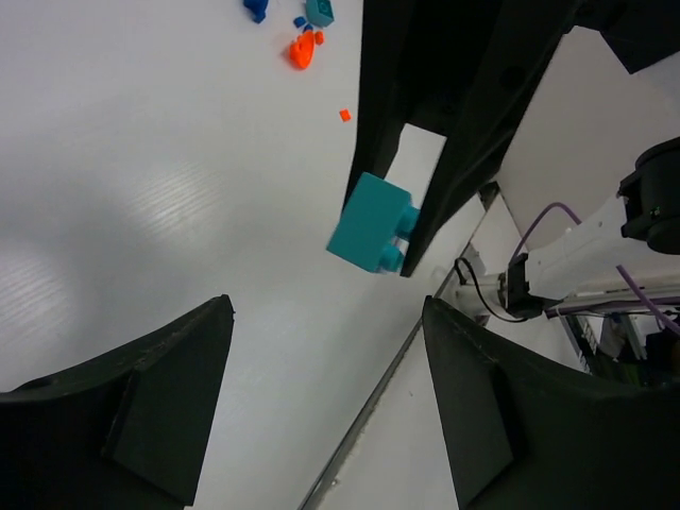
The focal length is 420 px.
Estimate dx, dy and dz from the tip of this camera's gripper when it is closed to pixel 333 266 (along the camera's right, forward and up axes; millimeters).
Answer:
(-7, 380, 5)

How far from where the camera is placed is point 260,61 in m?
0.508

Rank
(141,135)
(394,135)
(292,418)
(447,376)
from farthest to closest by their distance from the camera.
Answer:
(292,418) → (141,135) → (394,135) → (447,376)

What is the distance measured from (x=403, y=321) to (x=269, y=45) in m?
0.412

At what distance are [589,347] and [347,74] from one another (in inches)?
38.90

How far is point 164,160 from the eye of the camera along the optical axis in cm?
39.9

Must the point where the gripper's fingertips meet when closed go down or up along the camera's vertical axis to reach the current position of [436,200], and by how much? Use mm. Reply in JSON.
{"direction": "up", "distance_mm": 40}

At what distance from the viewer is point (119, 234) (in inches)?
14.11

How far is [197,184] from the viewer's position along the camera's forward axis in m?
0.419

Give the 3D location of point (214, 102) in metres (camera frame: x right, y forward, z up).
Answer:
(-0.141, 0.450, 0.166)

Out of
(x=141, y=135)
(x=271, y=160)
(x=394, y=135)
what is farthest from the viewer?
(x=271, y=160)

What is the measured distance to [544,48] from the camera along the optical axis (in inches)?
5.27

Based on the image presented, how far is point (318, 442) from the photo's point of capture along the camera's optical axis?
46.3cm

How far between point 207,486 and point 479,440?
0.361 m

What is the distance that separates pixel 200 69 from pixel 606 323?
1339 mm

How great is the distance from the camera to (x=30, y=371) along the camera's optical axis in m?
0.299

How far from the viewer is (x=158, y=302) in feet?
1.216

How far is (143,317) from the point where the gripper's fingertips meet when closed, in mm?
271

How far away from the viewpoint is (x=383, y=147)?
170 millimetres

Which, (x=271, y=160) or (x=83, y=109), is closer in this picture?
(x=83, y=109)

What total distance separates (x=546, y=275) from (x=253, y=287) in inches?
14.98

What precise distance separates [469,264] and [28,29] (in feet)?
2.093

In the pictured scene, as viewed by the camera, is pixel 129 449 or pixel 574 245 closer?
pixel 129 449

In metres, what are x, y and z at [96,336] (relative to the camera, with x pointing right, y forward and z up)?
(-0.199, 0.332, -0.065)

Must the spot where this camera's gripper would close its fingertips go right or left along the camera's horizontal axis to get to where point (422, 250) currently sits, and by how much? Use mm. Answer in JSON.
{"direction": "right", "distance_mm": 39}

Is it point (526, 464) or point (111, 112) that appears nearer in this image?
point (526, 464)

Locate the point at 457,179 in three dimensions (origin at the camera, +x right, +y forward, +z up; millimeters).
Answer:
(44, 161, 30)
